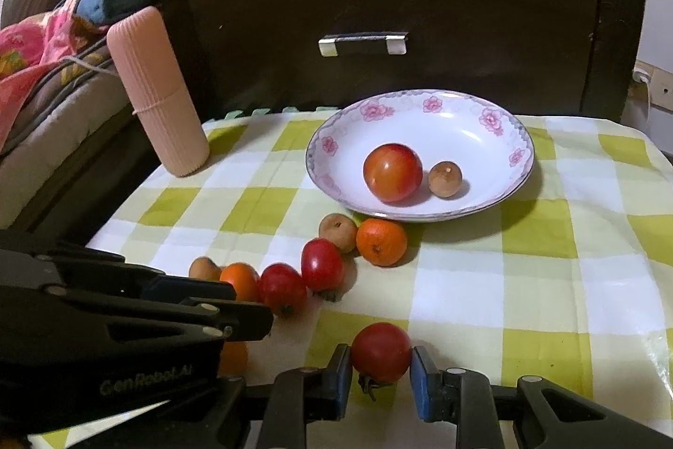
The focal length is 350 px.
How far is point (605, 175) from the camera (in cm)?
25.8
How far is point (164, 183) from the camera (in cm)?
33.5
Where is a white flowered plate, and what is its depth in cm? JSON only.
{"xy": [468, 131], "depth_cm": 30.5}
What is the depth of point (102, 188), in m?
0.32
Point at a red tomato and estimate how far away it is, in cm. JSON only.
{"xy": [393, 169], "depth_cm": 23.8}
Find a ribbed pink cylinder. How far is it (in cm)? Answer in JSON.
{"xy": [139, 46], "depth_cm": 21.0}
